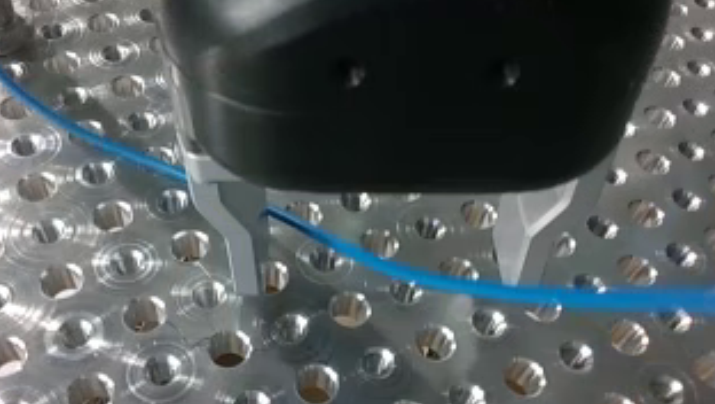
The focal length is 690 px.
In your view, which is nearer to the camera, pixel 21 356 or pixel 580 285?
pixel 21 356

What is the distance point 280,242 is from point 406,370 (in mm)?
43

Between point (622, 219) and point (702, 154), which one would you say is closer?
point (622, 219)

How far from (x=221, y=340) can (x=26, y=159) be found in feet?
0.228

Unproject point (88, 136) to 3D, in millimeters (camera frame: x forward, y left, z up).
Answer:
(176, 68, 17)

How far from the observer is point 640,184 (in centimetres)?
19.2

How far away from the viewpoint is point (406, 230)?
0.563ft

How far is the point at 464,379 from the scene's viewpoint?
0.484 ft

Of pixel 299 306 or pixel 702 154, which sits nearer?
pixel 299 306

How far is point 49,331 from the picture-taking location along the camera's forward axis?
0.142m

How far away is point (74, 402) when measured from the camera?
0.442ft

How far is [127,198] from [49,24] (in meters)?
0.070

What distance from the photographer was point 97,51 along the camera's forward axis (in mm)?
198

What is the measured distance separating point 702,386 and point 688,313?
1.9 cm

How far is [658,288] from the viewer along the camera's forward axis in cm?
17.0

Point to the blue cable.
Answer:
(381, 258)

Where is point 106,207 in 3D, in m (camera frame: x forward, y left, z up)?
(0.165, 0.060, -0.001)

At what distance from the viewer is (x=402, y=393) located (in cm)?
14.4
